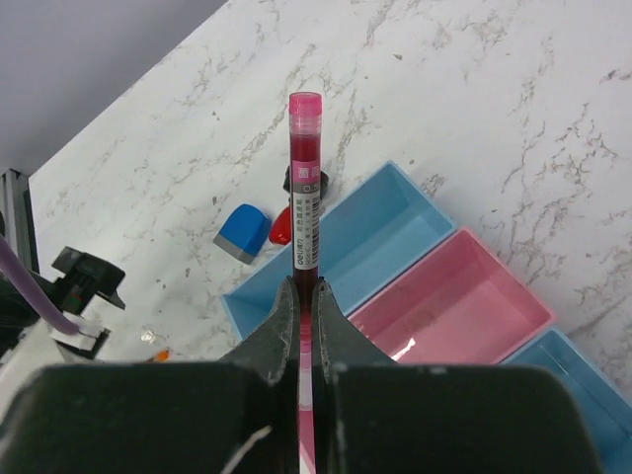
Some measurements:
<question>Need the closer of the blue bin at (374, 236) and the pink bin at (454, 307) to the camera. Answer in a sentence.</question>
<answer>Between the blue bin at (374, 236) and the pink bin at (454, 307), the one closer to the camera is the pink bin.</answer>
<question>Please give distance of the blue eraser at (242, 233) from the blue bin at (374, 236). Answer in a sentence.</question>
<answer>The blue eraser at (242, 233) and the blue bin at (374, 236) sit about 129 millimetres from each other.</answer>
<question>From the camera's point of view, which is nearer: the blue eraser at (242, 233) or the pink-capped red pen at (306, 197)? Answer in a sentence.</question>
<answer>From the camera's viewpoint, the closer of the blue eraser at (242, 233) and the pink-capped red pen at (306, 197) is the pink-capped red pen.</answer>
<question>Tell me how far into the scene the red stub at (281, 227) sits, measured from the camera. Answer in a sentence.</question>
<answer>Looking through the camera, the red stub at (281, 227) is about 351 millimetres away.</answer>
<question>Which one is closer up, the surface at (53, 272) or the surface at (611, 54)? Answer in a sentence.</question>
<answer>In this photo, of the surface at (53, 272) and the surface at (611, 54), the one closer to the camera is the surface at (611, 54).</answer>
